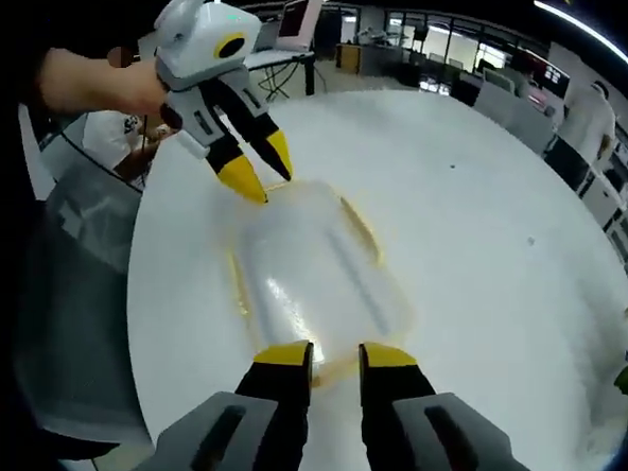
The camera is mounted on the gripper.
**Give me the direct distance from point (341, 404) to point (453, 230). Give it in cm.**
25.8 cm.

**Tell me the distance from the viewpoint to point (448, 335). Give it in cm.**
18.4 cm.

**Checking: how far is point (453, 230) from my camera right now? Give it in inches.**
10.6 in.

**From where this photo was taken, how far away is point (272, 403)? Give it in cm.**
6.1 cm.

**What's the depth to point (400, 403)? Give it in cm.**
5.5 cm.

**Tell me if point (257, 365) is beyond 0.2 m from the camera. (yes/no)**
No.

